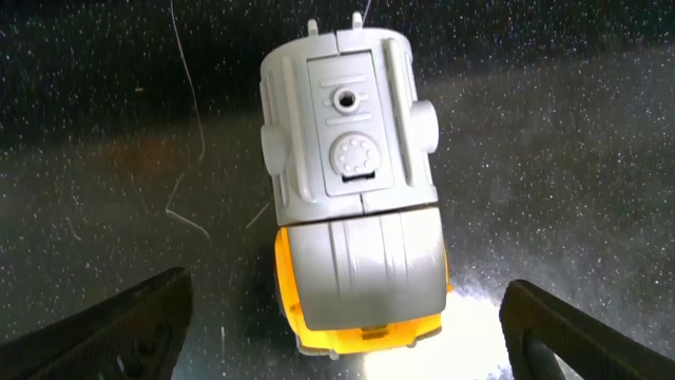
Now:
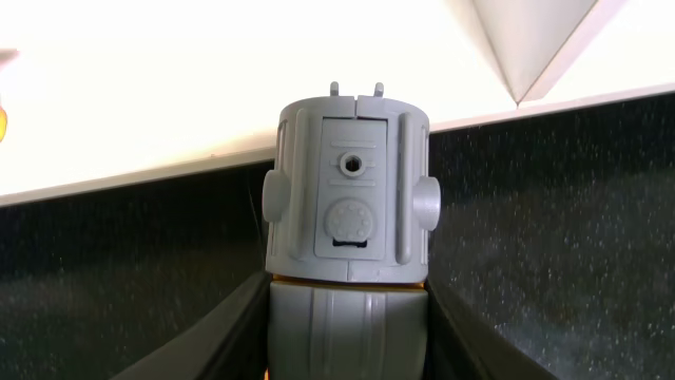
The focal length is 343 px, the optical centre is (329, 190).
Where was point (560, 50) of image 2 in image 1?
out of view
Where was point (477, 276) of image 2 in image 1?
[518, 160]
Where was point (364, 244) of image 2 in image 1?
moved
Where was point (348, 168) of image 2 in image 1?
moved
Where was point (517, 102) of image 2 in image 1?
out of view
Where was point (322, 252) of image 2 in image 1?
moved
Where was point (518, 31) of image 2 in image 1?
out of view
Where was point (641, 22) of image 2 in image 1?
out of view
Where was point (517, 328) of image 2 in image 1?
[567, 231]
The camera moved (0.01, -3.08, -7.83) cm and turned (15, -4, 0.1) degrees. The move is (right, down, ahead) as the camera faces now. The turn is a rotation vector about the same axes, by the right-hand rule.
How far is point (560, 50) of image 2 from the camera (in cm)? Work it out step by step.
In image 1: out of view, so can't triangulate
Estimated depth ≈ 13.9 cm
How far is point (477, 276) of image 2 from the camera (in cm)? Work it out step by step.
In image 1: (518, 160)
Lens distortion: small
With the camera's turn undone = (518, 160) rotated by (-15, 4, -0.1) degrees = (553, 251)
Disparity in x = 553 − 477 = 76 px
Pixels from centre = 553 − 329 = 224 px
Depth = (focal length × move right − pixels from centre × move ahead) ÷ disparity = (343 × 0.01 − 224 × (-7.83)) ÷ 76 = (3.43 − (-1753.92)) ÷ 76 = 1757.35 ÷ 76 = 23.1 cm
